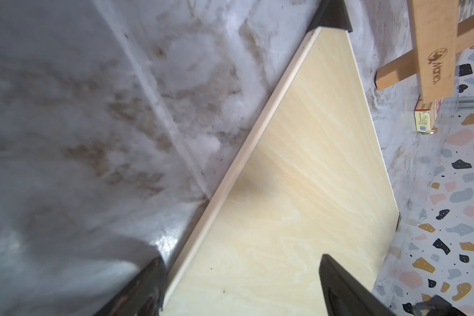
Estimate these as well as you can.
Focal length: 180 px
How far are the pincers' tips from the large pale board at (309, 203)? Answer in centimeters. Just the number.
10.0
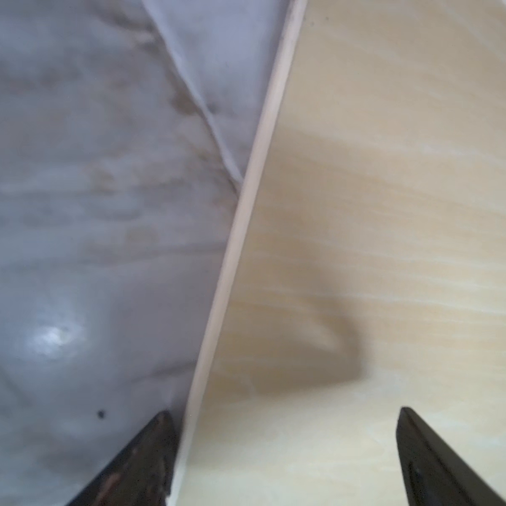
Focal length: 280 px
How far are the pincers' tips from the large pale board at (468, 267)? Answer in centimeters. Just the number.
9.3
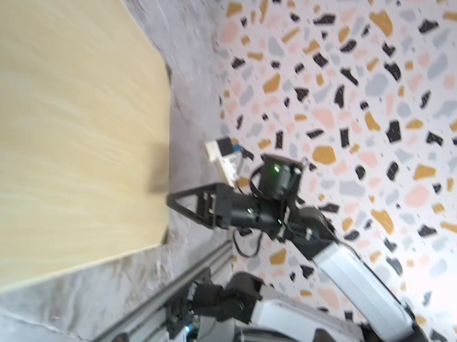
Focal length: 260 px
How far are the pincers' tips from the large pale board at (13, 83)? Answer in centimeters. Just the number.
27.5
